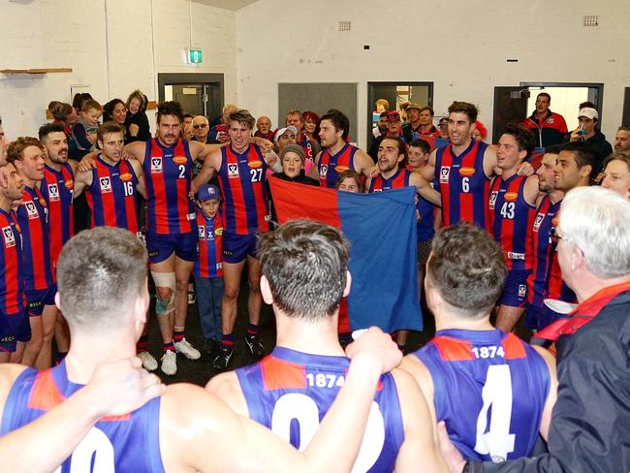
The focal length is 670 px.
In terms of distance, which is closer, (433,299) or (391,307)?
(433,299)

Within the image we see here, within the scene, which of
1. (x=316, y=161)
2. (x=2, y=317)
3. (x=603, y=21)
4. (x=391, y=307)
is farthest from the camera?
(x=603, y=21)

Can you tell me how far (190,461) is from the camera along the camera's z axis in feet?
5.38

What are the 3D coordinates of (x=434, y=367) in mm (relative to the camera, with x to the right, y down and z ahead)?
(373, 410, 2090)

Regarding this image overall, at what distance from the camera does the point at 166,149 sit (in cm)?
586

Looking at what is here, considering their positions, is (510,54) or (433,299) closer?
(433,299)

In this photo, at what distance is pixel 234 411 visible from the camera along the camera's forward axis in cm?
178

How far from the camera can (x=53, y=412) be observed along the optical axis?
151 cm

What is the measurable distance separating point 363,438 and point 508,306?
3.60m

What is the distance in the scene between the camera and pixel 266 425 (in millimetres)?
1812

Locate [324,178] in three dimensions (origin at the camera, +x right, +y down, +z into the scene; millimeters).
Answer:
(92, -576, 6691)

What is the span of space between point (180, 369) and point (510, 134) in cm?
336

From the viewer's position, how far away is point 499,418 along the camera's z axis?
6.87ft

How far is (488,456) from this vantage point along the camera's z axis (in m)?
2.14

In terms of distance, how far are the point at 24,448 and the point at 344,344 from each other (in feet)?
14.5

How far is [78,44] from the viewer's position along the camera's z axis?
8.88m

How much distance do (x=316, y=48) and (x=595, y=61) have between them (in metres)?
4.98

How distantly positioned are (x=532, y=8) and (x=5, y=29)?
837 cm

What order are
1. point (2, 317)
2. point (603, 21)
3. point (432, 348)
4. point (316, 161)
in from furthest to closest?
1. point (603, 21)
2. point (316, 161)
3. point (2, 317)
4. point (432, 348)

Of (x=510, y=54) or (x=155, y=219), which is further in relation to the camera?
(x=510, y=54)

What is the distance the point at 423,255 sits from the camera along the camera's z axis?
625cm

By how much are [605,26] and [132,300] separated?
11.4m

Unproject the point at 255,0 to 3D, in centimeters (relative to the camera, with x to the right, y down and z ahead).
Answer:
(-114, -451, 1282)
